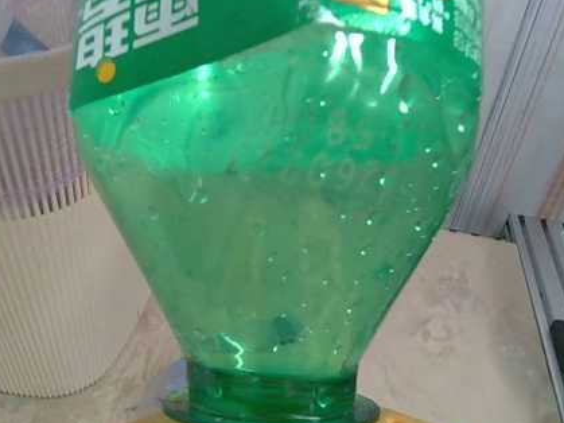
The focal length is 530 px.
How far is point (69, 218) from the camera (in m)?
0.349
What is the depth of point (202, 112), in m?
0.063
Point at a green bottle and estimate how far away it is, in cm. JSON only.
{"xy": [276, 81], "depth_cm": 6.1}
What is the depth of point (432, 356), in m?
0.522
